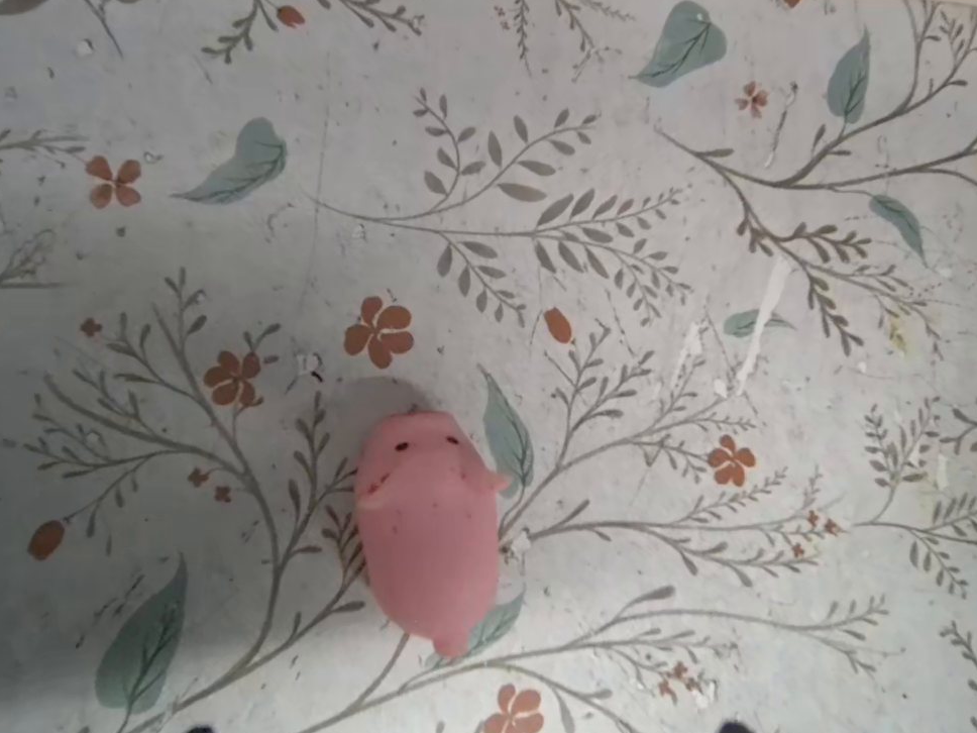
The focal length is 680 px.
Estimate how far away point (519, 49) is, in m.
0.186
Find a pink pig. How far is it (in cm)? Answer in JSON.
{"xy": [429, 536], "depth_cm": 14.3}
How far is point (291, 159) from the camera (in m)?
0.167
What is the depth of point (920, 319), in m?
0.216
